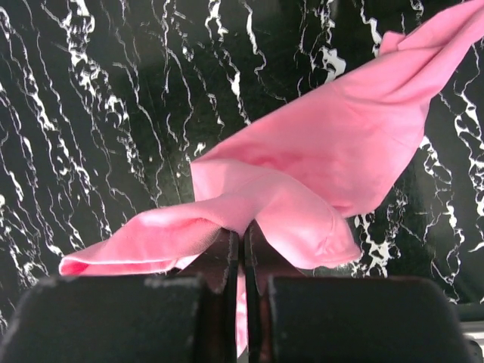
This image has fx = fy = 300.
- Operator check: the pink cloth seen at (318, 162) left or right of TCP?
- right
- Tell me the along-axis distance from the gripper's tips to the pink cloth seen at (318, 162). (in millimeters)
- 183 millimeters
